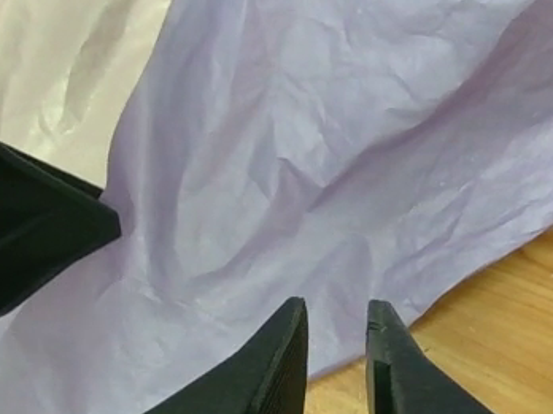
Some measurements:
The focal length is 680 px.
Prompt: Find the distance between point 310,203 and the camera.
Response: 30.3 centimeters.

Prompt: Along the viewing direction, how far away is point 181,84?
Response: 29.8 centimeters.

Prompt: At what distance from the camera does point 223,100 appear?
Response: 29.3 centimeters.

Prompt: Report the depth value at point 355,241.
Response: 31.8 centimeters.

Prompt: Calculate the distance from point 401,148 to point 310,203.
Response: 4.8 centimeters.

Prompt: how about point 490,267, is it farther than 10 centimeters from the camera
(yes/no)
Response: Yes.

Prompt: From this vantage point, how far off is point 350,270?
Response: 31.6 centimeters.

